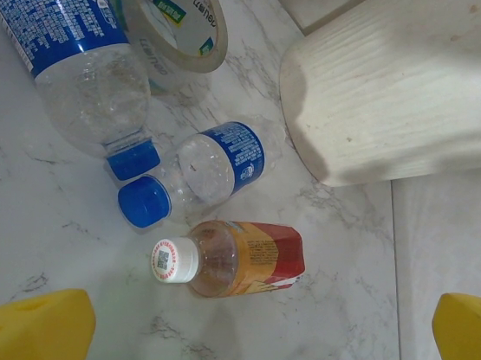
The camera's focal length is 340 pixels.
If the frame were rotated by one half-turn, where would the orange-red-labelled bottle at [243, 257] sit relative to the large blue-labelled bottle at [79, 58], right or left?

left

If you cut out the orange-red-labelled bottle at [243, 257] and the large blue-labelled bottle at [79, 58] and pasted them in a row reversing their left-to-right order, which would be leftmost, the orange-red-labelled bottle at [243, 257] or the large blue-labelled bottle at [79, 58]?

the orange-red-labelled bottle

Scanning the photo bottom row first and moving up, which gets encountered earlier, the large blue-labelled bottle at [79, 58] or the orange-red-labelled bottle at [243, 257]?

the orange-red-labelled bottle

